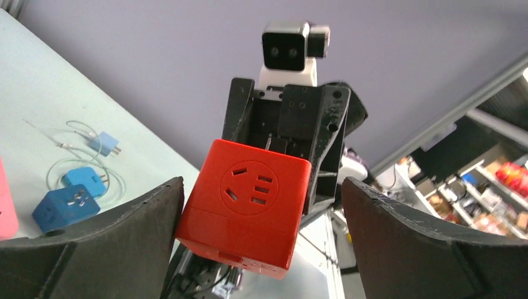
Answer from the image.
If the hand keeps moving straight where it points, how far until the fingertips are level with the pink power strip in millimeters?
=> Around 93 millimeters
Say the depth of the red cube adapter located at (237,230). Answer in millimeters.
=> Around 130 millimeters
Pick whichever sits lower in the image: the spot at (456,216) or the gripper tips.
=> The spot at (456,216)
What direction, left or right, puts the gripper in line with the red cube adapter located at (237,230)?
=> Left
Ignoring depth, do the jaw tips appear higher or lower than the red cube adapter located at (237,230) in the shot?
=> Higher
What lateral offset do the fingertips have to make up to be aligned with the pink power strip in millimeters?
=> Left by 365 millimeters
